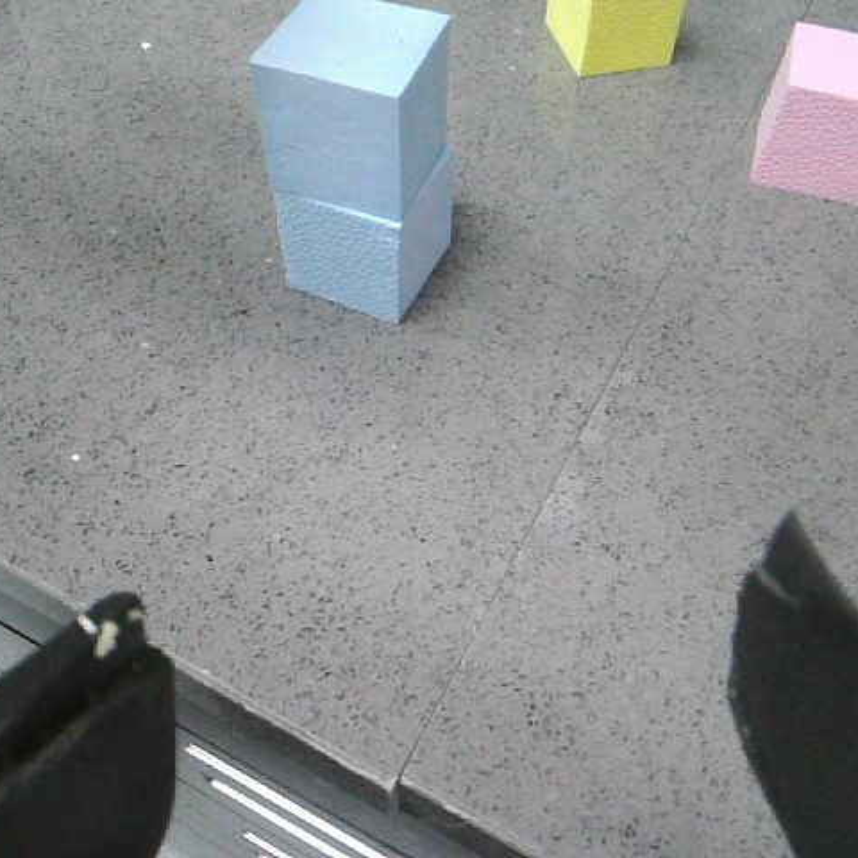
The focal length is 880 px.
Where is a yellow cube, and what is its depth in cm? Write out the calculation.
Location: (605, 36)
Edge pixels: (556, 38), (676, 38)
Size in the image = 676 - 556 = 120 px
Real size ≈ 7.1 cm
Distance = focal length × real size / size in the image = 880 × 7.1 / 120 = 52.1 cm
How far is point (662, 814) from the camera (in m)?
0.28
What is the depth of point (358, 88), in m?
0.32
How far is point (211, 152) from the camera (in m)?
0.48
